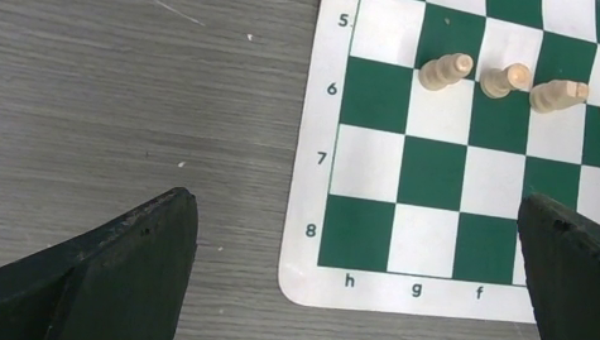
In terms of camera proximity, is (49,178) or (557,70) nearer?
(49,178)

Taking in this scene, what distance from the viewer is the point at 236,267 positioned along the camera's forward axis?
0.28 metres

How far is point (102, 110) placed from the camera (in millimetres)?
271

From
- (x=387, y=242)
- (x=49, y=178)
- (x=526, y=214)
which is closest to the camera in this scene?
(x=526, y=214)

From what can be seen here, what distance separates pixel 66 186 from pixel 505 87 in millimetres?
223

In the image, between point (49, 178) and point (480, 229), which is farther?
point (480, 229)

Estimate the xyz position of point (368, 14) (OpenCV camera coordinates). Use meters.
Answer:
(0.037, -0.084, 0.288)

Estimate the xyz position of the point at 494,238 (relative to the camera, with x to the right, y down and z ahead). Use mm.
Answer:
(109, 38, 296)

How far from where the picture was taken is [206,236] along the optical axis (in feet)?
0.91

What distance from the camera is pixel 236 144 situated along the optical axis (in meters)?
0.28

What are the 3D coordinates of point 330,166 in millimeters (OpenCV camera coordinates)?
(17, -2, 284)

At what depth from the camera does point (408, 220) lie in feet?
0.95

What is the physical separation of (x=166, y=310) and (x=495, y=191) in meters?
0.22

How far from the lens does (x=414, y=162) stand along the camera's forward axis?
290 mm

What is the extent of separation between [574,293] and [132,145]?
217mm

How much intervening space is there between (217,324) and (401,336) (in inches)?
3.72

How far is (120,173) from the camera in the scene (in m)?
0.27

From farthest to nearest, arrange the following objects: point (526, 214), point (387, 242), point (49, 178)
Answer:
point (387, 242)
point (49, 178)
point (526, 214)

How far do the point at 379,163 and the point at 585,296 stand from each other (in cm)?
19.0

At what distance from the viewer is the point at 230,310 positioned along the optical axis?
27.7cm

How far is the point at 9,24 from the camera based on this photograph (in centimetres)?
26.6

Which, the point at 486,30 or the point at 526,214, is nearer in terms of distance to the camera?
the point at 526,214

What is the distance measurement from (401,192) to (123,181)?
13.9 centimetres
